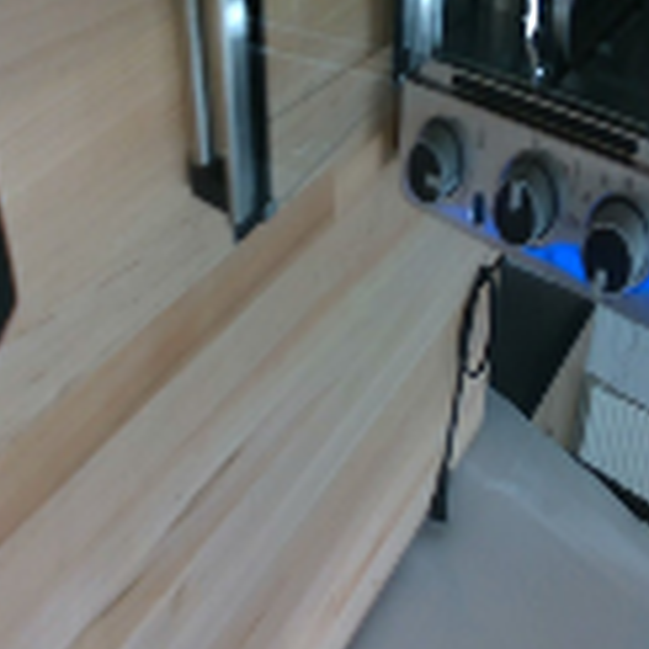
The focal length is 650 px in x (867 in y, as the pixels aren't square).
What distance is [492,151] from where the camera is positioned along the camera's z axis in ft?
1.396

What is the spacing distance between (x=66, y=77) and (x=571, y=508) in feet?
2.321

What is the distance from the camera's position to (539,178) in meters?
0.401

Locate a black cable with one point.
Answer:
(460,369)

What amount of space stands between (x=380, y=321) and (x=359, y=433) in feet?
0.265

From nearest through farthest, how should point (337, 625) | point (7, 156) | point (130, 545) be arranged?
point (7, 156) → point (130, 545) → point (337, 625)

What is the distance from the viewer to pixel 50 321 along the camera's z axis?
0.313m

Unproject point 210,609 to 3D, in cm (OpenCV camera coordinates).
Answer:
(-8.1, 15.2, 47.2)

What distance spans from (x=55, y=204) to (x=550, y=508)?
675mm

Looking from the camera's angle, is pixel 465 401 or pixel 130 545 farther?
pixel 465 401

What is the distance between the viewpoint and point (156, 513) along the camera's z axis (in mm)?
403

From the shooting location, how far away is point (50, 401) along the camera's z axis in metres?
0.324

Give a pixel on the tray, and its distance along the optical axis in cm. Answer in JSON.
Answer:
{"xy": [242, 103], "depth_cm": 31.5}

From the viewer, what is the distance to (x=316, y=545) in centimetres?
57.6

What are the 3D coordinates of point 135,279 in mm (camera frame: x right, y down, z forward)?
(-98, -18, 343)

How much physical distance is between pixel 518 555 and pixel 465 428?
4.93 inches

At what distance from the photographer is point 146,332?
0.359 meters

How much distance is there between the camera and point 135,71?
30.7cm

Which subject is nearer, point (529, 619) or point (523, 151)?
point (523, 151)
